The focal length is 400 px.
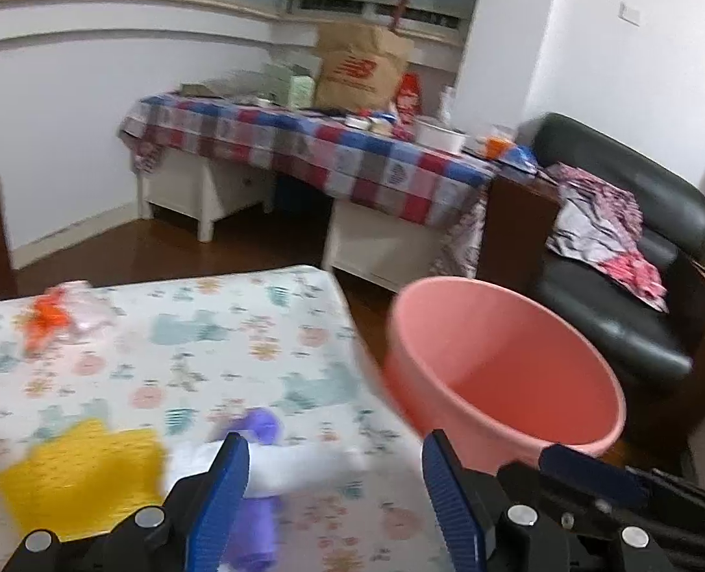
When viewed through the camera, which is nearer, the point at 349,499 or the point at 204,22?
the point at 349,499

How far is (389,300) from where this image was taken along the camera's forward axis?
132.8cm

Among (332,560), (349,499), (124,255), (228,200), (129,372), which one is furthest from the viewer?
(228,200)

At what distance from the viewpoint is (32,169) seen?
99.3 cm

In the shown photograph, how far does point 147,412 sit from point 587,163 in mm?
1467

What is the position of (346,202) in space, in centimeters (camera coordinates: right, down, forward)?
(-1.7, -25.0, 117.2)

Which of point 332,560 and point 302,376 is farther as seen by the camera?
point 302,376

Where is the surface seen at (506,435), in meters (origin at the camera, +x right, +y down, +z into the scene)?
(0.094, 0.088, 0.218)

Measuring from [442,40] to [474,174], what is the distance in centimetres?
91.3

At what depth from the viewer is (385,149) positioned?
103.0 cm

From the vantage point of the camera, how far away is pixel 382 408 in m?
0.264

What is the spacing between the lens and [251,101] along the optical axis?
51.43 inches

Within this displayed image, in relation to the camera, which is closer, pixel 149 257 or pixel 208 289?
pixel 208 289

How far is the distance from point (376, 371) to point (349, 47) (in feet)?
4.467

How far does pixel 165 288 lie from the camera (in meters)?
0.321

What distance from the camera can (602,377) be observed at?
31.9 centimetres

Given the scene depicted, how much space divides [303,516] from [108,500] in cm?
10.6

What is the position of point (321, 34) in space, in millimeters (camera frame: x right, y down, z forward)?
(-110, -984, 1325)

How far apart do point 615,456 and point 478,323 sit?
90.1 centimetres

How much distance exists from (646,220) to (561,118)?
0.488 meters

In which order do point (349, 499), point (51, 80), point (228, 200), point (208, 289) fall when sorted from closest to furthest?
point (349, 499)
point (208, 289)
point (51, 80)
point (228, 200)

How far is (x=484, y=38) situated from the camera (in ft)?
4.211

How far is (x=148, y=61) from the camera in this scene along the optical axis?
4.086ft
